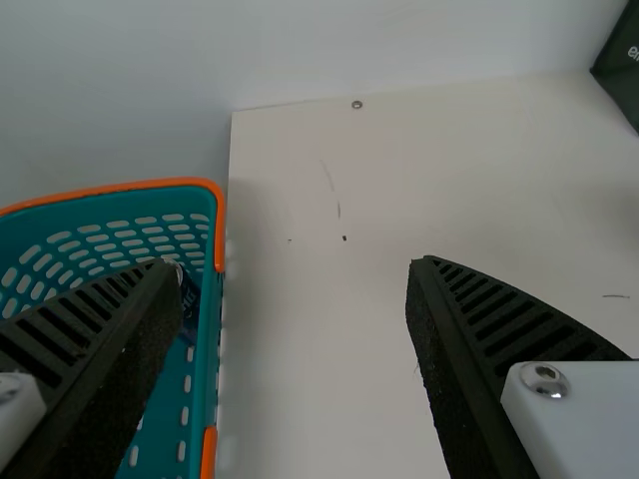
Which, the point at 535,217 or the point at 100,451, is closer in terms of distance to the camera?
the point at 100,451

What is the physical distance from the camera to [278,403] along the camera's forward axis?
0.332 meters

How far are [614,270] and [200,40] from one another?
1.636 feet

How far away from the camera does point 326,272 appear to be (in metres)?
0.392

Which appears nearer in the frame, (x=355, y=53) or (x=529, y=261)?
(x=529, y=261)

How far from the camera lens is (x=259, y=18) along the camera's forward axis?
0.432 metres

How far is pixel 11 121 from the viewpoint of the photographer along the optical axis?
0.512 metres

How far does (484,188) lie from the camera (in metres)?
0.430

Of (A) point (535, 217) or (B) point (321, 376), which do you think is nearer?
(B) point (321, 376)

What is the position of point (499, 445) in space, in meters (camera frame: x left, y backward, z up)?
(-0.029, -0.062, -0.034)

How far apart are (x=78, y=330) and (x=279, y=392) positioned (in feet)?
0.911

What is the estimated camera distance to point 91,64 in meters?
0.458

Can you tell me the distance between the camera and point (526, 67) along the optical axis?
20.09 inches

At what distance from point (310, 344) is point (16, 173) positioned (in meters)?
0.505

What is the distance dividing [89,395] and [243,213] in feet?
1.234

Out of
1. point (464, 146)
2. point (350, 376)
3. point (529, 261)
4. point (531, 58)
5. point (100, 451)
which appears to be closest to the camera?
point (100, 451)

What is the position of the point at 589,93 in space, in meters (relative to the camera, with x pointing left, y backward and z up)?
(-0.345, -0.492, 0.179)

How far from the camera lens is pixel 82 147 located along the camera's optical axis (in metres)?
0.558

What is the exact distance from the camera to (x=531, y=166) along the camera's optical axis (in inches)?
17.32

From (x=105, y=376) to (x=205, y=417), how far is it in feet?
0.734

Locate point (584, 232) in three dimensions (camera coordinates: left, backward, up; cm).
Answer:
(-26.9, -39.1, 0.2)

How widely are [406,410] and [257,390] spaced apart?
0.128 meters

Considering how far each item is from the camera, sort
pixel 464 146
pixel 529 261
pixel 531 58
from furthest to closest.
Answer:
pixel 531 58, pixel 464 146, pixel 529 261
